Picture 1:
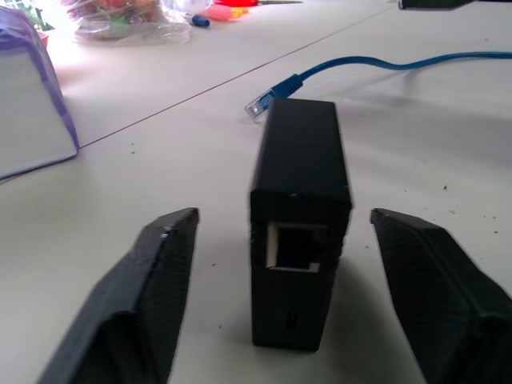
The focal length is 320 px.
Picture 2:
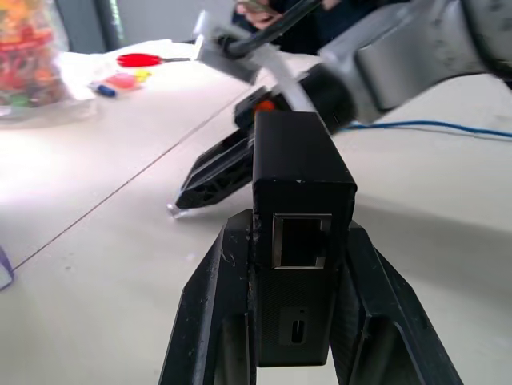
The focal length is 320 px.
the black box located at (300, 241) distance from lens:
3in
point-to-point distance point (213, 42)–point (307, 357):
6in
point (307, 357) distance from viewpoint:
3in
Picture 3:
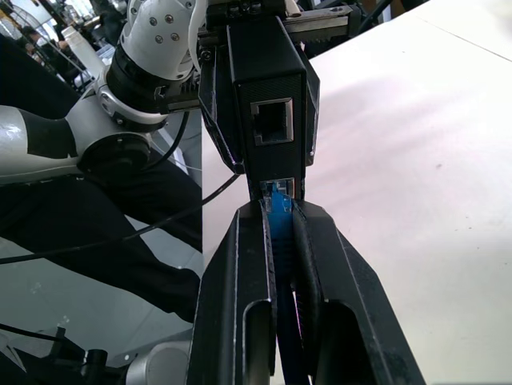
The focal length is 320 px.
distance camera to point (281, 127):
4in
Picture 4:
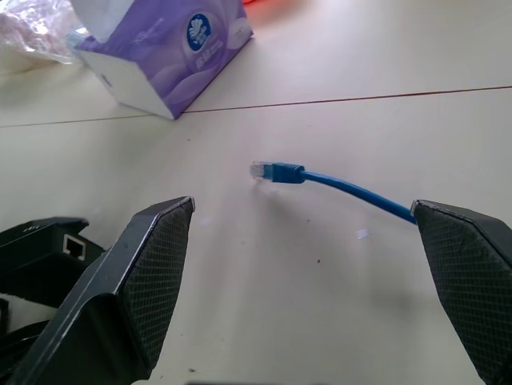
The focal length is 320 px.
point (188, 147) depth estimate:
10in
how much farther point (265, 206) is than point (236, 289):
1in
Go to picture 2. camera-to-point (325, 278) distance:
3in
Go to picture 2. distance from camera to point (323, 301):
3in
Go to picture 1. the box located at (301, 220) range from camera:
3in
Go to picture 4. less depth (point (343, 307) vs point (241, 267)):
point (343, 307)
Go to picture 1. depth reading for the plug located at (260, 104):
8in
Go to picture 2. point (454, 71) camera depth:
7in
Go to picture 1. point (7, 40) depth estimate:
6in
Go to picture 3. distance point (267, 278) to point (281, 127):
2in
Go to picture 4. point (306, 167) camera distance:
8in
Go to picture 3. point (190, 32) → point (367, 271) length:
5in
